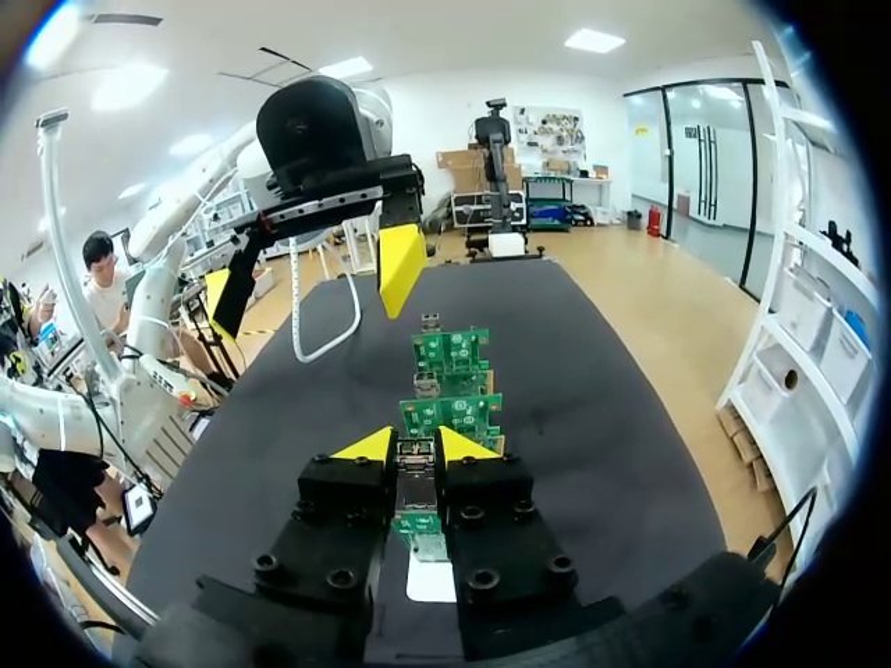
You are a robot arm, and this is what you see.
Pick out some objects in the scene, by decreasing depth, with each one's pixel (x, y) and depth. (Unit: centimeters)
- cardboard box: [553, 166]; 373.0 cm
- cardboard box: [599, 171]; 365.4 cm
- cardboard box: [468, 180]; 353.5 cm
- cardboard box: [451, 159]; 347.2 cm
- black trash can: [634, 219]; 345.0 cm
- red fire extinguisher: [655, 215]; 311.9 cm

